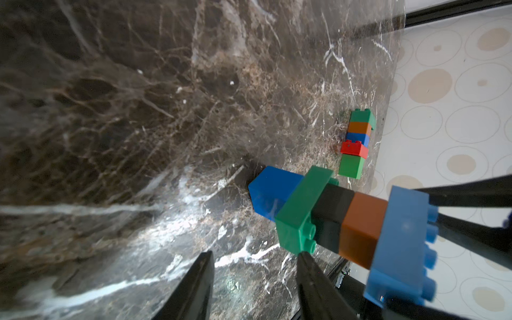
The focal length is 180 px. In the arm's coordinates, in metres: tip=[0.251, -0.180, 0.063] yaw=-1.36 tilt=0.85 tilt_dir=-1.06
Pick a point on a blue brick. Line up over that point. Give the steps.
Blue brick: at (402, 256)
Spot straight below the gripper: (199, 221)
Error right in the image ≈ 0.047 m
Error up in the image ≈ 0.007 m, after correcting for the viewing angle (in raw pixels, the point is below the landing spot)
Image right, in the arm's axes = (cos(yaw), sin(yaw)) = (cos(-1.36), sin(-1.36)) = (0.209, -0.978)
Image up, in the arm's axes = (-sin(yaw), cos(yaw)) = (0.978, 0.209)
Move = error right · image right + error up · image up = 0.047 · (0.209, -0.978) + 0.007 · (0.978, 0.209) = (0.017, -0.045) m
Target = tip + move = (0.251, -0.180) + (0.017, -0.045) = (0.268, -0.225) m
Distance to move = √(0.017² + (-0.045)²) = 0.048 m
Lined up to begin with (within 0.02 m)? 0.048 ≥ 0.02, so no
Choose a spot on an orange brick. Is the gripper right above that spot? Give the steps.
Orange brick: at (361, 226)
Spot straight below the gripper: (199, 221)
Error right in the image ≈ 0.055 m
Error up in the image ≈ 0.011 m, after correcting for the viewing angle (in raw pixels, the point is below the landing spot)
Image right, in the arm's axes = (cos(yaw), sin(yaw)) = (cos(-1.36), sin(-1.36)) = (0.209, -0.978)
Image up, in the arm's axes = (-sin(yaw), cos(yaw)) = (0.978, 0.209)
Move = error right · image right + error up · image up = 0.055 · (0.209, -0.978) + 0.011 · (0.978, 0.209) = (0.022, -0.051) m
Target = tip + move = (0.251, -0.180) + (0.022, -0.051) = (0.273, -0.231) m
Distance to move = √(0.022² + (-0.051)²) = 0.056 m
Lined up (within 0.02 m)? 0.056 ≥ 0.02, so no
